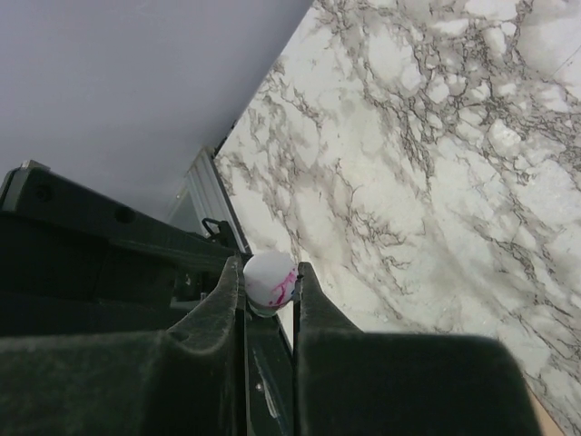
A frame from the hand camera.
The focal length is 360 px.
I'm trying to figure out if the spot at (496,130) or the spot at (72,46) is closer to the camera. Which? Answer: the spot at (496,130)
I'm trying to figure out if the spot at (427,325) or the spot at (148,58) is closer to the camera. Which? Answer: the spot at (427,325)
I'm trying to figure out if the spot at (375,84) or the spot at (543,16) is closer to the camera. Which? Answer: the spot at (543,16)
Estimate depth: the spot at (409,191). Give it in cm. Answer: 39.8 cm
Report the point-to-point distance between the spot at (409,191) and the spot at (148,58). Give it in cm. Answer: 46.7 cm
